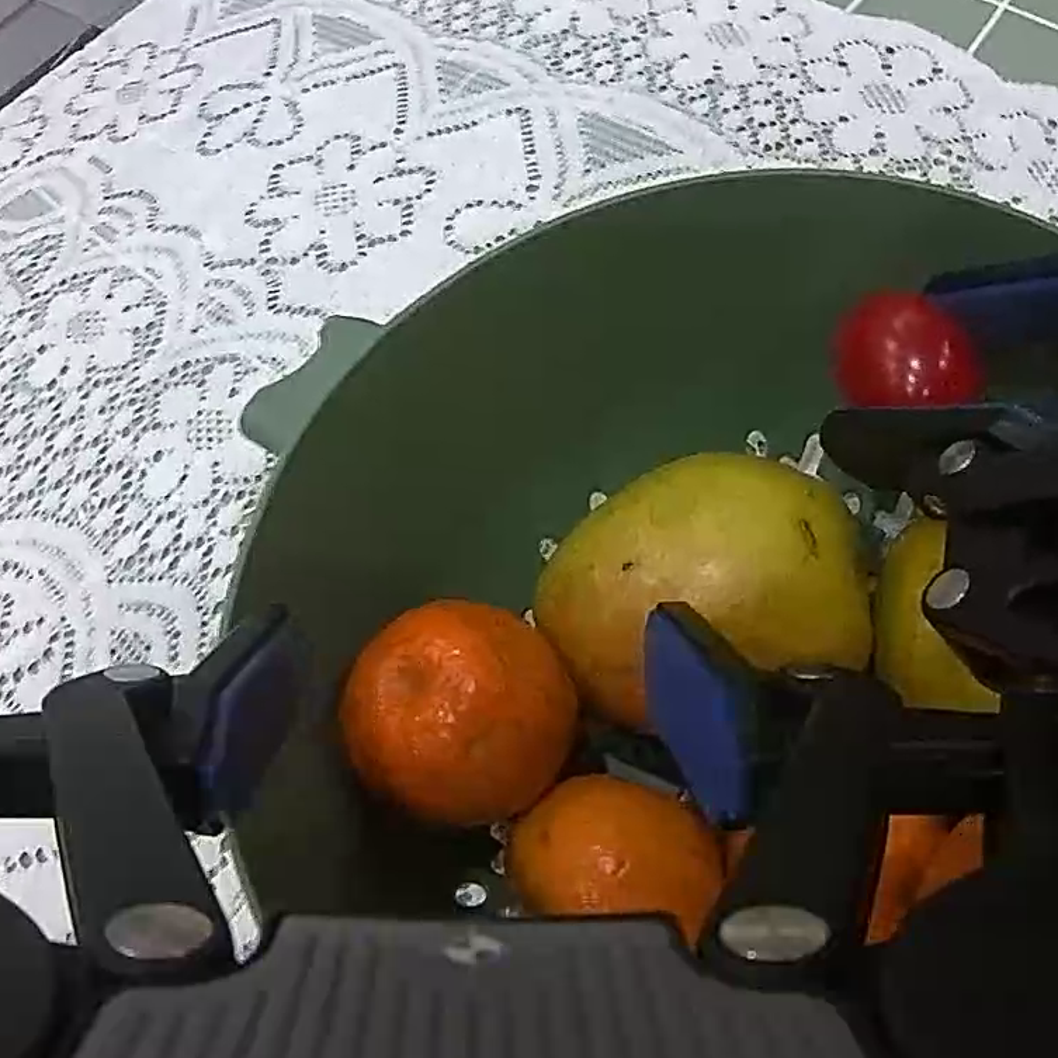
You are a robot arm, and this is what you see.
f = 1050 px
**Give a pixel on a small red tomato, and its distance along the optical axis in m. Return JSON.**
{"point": [909, 351], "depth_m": 0.185}

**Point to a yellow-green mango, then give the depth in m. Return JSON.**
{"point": [713, 565], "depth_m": 0.186}

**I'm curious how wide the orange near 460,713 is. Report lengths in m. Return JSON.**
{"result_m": 0.044}

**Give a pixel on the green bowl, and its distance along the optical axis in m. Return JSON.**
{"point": [537, 354], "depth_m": 0.221}

